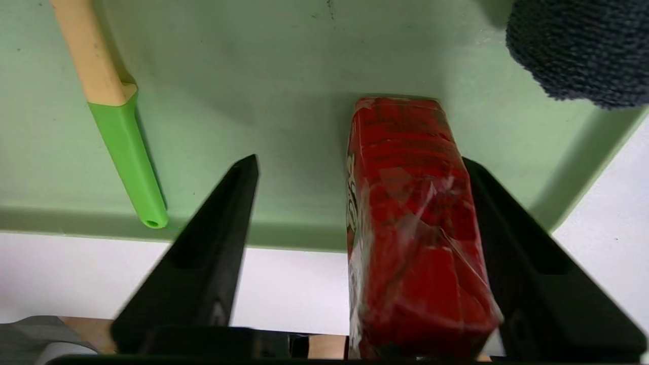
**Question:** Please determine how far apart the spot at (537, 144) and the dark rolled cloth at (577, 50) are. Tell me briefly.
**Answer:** Roughly 74mm in a straight line.

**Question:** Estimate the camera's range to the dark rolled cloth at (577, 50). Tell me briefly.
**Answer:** Roughly 73mm from the viewpoint.

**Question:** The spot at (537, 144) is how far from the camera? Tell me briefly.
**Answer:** It's 138mm away.

